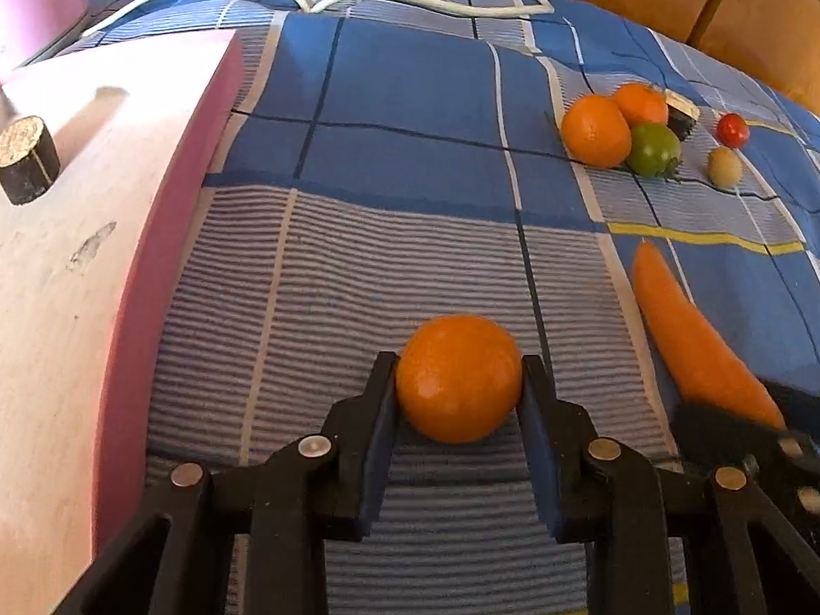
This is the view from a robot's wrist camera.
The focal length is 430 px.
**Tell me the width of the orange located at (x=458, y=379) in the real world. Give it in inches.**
Around 1.2 inches

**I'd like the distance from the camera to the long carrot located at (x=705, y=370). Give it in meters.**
Around 0.127 meters

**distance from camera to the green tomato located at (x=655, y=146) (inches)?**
Around 8.2 inches

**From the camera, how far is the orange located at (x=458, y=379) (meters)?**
Around 0.096 meters

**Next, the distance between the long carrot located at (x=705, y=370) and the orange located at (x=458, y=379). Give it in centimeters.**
Around 9.3 centimeters

